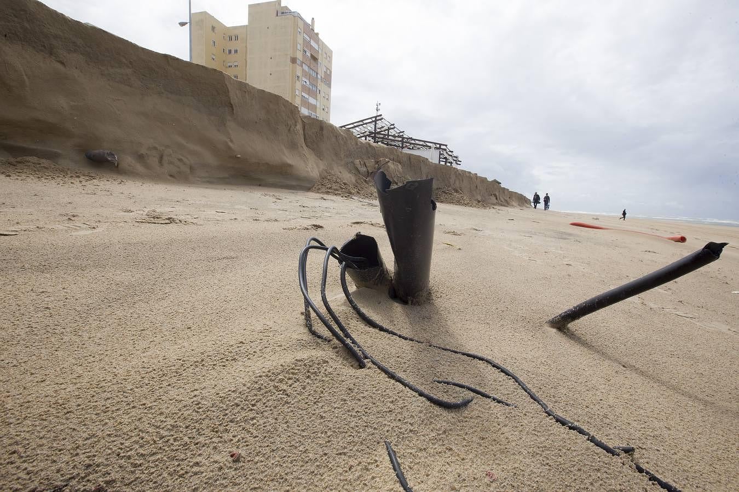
**camera to the buried pipe at (x=640, y=285) distance pls
a) 1788 millimeters
b) 1195 millimeters**
b

**For this image, determine the depth of the coiled black cable at (x=346, y=333).
a) 705 millimeters
b) 2667 millimeters
c) 1712 millimeters
d) 1099 millimeters**
d

